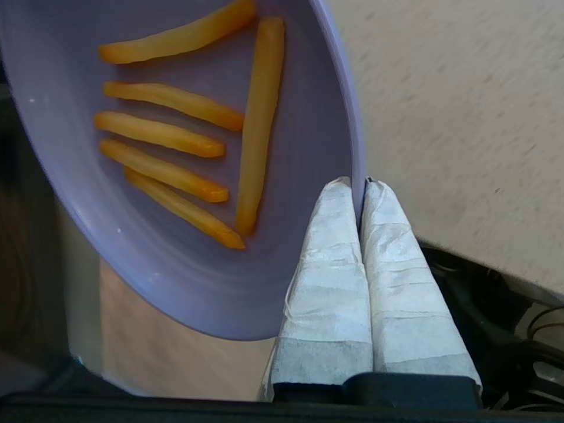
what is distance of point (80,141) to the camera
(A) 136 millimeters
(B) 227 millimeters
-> (B) 227 millimeters
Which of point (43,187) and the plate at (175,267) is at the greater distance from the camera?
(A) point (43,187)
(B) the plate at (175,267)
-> (A) point (43,187)
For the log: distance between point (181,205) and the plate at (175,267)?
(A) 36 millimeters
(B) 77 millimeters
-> (A) 36 millimeters
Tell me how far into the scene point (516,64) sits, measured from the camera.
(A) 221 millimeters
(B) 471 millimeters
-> (A) 221 millimeters
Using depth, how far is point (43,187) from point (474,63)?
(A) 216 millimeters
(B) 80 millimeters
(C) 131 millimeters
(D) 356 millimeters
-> (D) 356 millimeters
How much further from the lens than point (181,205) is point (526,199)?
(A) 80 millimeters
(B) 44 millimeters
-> (B) 44 millimeters
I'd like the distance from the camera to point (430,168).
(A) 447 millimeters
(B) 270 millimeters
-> (B) 270 millimeters
